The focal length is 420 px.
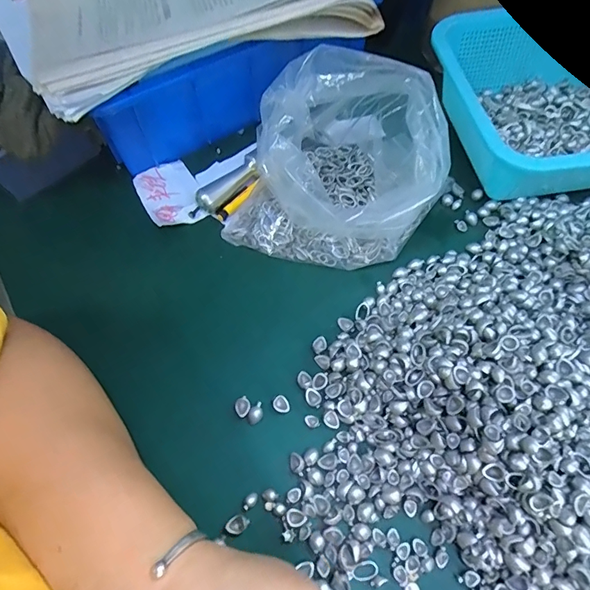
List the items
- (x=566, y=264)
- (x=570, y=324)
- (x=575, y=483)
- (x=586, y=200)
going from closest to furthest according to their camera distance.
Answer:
(x=575, y=483)
(x=570, y=324)
(x=566, y=264)
(x=586, y=200)

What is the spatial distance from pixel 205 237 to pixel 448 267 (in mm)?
203

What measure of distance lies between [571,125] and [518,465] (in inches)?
13.15

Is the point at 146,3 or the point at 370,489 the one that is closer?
the point at 370,489

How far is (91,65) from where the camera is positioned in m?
0.32

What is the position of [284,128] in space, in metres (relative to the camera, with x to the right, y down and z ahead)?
(-0.008, -0.132, 0.331)

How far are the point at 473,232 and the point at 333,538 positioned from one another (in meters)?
0.26

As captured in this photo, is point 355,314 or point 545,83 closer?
point 355,314

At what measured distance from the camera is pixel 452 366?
263mm

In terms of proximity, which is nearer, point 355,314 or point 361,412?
point 361,412

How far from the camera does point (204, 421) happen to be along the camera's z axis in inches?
11.47

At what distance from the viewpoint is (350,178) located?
35.0cm

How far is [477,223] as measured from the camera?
35.9 centimetres

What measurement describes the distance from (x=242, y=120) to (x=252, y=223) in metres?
0.13

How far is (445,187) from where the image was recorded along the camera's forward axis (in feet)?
1.23

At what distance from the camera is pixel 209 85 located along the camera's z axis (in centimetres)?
35.1

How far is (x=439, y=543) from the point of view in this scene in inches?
9.80

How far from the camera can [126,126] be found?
1.096ft

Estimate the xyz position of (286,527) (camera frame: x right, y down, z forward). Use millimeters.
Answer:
(-5, 141, 253)

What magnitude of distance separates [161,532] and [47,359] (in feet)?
0.41

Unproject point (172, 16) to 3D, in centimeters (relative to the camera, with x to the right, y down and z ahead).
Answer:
(-9.3, -21.0, 31.5)

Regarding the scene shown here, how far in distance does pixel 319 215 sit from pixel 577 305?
0.649 feet

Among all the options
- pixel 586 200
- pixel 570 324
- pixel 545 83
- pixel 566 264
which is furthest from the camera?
pixel 545 83
